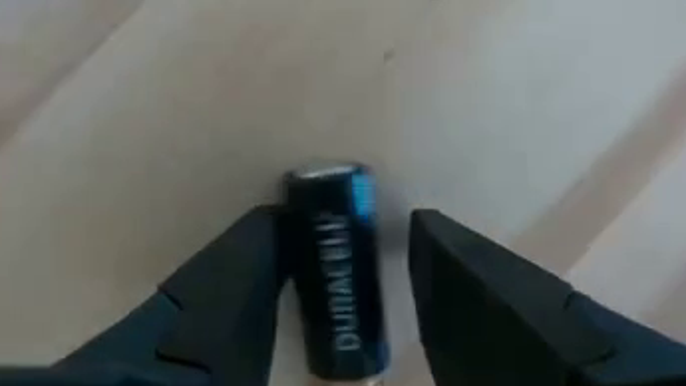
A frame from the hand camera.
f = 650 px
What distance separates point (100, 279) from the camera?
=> The camera is 0.087 meters from point (100, 279).
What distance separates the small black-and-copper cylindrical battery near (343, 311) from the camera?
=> The camera is 0.090 meters from the small black-and-copper cylindrical battery near (343, 311).
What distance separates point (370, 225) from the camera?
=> The camera is 0.089 meters from point (370, 225).
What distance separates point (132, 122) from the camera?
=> The camera is 0.082 meters from point (132, 122).
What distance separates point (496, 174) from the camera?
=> The camera is 0.092 meters from point (496, 174).
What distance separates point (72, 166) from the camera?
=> The camera is 0.082 meters from point (72, 166).
